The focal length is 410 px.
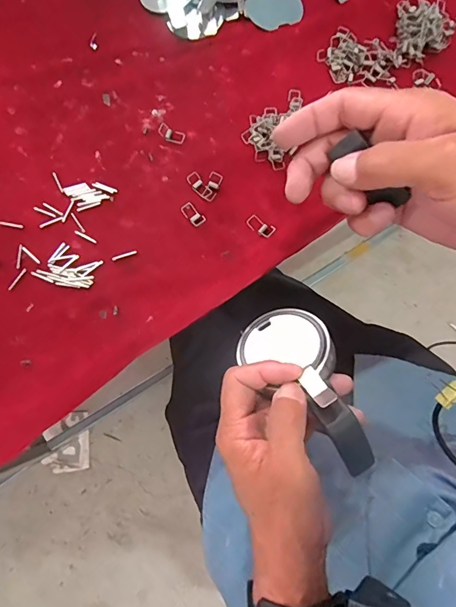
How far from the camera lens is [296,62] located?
0.375 meters

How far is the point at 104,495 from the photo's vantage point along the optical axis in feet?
3.189

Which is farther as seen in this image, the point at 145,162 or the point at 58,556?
the point at 58,556

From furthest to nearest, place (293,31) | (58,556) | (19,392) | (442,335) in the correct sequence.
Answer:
(442,335) → (58,556) → (293,31) → (19,392)

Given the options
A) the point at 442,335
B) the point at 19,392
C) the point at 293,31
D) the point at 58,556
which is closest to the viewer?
the point at 19,392

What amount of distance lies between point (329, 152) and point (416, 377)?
1.098 ft

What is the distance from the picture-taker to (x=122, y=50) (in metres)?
0.369

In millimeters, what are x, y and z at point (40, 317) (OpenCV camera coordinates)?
(-148, 10, 313)

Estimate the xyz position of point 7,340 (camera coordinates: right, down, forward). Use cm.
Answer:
(-17.1, 2.8, 30.7)

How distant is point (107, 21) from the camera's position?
37.5 cm

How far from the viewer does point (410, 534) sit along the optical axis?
1.106ft

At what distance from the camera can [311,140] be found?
0.258 metres

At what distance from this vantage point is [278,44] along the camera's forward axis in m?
0.379

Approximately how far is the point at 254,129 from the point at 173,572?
0.983m

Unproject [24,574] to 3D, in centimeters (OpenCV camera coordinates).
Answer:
(-46.8, 61.7, 94.1)

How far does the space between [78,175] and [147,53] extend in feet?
0.459

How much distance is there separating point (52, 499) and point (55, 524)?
0.179 feet

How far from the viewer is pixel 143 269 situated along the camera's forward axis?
32.2 centimetres

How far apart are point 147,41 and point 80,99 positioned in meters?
0.088

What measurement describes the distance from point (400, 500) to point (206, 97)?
0.376m

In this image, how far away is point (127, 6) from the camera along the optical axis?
0.381 metres

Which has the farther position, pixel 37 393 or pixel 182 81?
pixel 182 81

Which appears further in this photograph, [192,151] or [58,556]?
[58,556]
